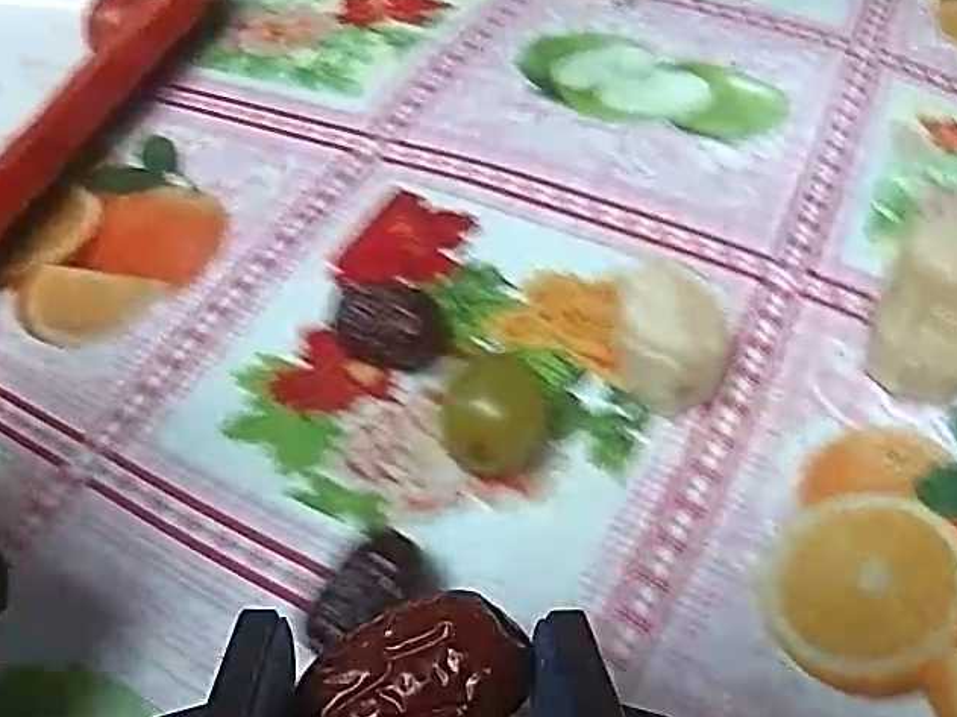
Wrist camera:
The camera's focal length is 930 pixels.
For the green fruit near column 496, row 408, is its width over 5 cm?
Nope.

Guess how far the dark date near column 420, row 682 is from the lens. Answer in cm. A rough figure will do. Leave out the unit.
11

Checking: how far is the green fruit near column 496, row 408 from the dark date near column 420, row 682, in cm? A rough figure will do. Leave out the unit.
8

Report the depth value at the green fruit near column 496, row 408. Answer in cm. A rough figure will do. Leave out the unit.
18

